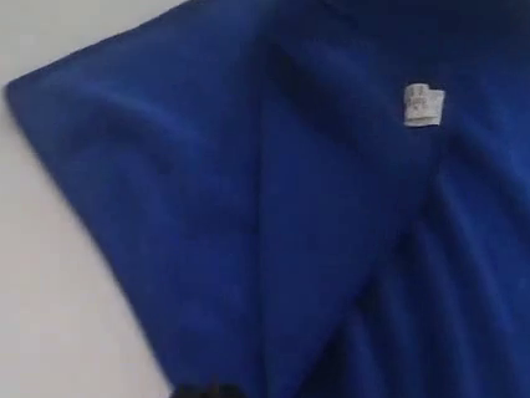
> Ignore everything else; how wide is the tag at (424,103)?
2.0cm.
